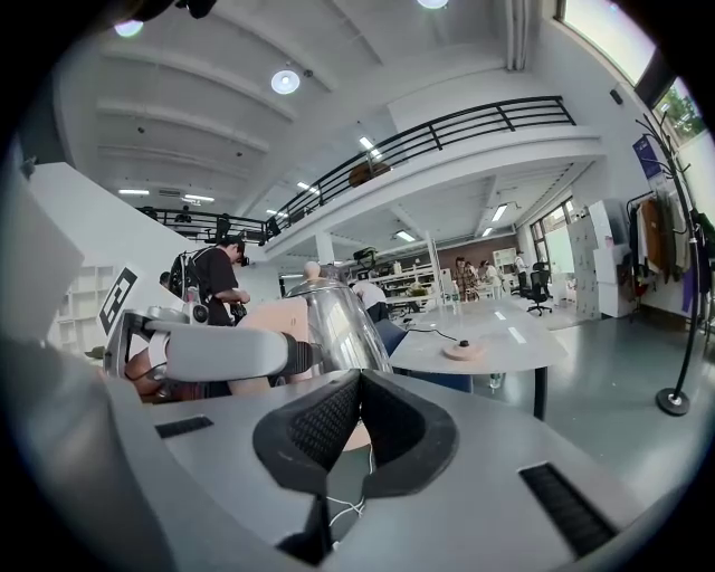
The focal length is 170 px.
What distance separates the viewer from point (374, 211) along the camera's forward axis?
295.7 centimetres

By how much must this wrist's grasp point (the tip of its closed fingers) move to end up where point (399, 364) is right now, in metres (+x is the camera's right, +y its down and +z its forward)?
(0.154, 0.242, 0.475)

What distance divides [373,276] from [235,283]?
2.698 metres

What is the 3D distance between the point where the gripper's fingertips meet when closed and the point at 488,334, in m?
0.833

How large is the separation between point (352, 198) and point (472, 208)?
320.3 centimetres

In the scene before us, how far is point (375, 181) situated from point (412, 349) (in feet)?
9.173

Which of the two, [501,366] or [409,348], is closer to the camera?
[501,366]

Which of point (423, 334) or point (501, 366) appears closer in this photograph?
point (501, 366)

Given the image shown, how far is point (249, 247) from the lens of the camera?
4473 millimetres

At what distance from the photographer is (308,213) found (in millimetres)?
4076

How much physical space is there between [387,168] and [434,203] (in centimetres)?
138.2

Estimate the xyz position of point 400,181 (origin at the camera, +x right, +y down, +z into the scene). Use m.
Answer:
(0.676, -1.711, 2.492)

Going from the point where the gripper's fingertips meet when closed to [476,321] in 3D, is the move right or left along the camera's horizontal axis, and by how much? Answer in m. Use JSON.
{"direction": "right", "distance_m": 0.736}

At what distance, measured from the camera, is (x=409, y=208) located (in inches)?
142.92

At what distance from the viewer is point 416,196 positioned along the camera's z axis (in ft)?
8.338

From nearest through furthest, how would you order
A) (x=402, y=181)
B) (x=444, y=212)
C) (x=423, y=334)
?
(x=423, y=334), (x=402, y=181), (x=444, y=212)

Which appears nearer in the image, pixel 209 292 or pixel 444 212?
pixel 209 292

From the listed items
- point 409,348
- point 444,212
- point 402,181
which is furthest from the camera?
point 444,212

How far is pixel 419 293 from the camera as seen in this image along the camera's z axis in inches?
107.15

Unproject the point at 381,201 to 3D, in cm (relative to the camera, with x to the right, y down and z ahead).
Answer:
(37.6, -143.0, 270.3)

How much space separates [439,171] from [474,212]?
2.711 metres

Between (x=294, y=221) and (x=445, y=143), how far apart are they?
4023 mm

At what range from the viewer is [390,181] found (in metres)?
2.495

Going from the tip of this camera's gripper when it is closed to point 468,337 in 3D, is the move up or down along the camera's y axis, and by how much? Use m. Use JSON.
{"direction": "down", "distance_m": 0.191}

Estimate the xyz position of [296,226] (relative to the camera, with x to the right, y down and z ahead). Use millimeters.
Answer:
(-1487, -1394, 3736)

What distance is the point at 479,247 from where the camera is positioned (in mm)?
5502

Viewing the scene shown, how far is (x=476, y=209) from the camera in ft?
12.399
